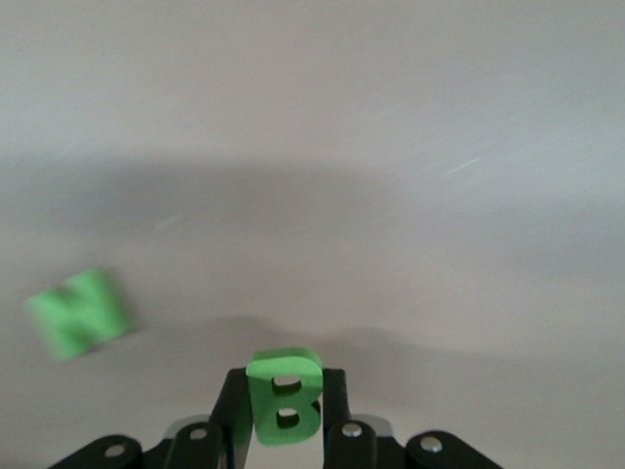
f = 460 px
As seen in the photo, which lies farther from the camera: the point at (302, 39) or the point at (308, 368)?
Options: the point at (308, 368) | the point at (302, 39)
the point at (302, 39)

Please estimate how far the point at (308, 368) lies from the point at (557, 396).
Options: 56mm | 252mm | 534mm | 119mm
119mm

Depth reading at the point at (568, 356)?
Options: 193mm | 116mm
193mm

